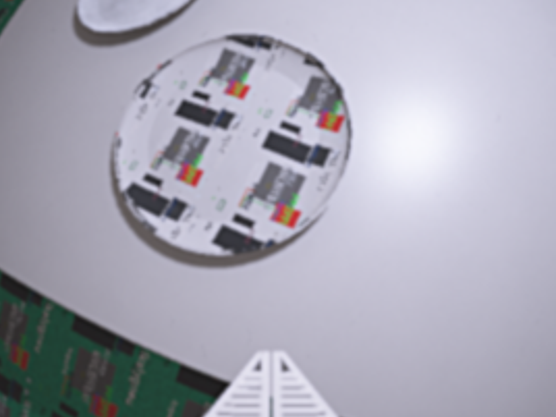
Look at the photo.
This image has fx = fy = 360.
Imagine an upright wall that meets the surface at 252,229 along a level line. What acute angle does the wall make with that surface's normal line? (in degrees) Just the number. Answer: 18
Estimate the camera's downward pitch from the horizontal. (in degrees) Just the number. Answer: 76
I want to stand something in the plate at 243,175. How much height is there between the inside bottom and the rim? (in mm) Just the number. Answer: 14
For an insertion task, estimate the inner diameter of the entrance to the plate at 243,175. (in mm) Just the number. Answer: 216
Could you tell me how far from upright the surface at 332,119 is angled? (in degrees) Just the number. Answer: 69
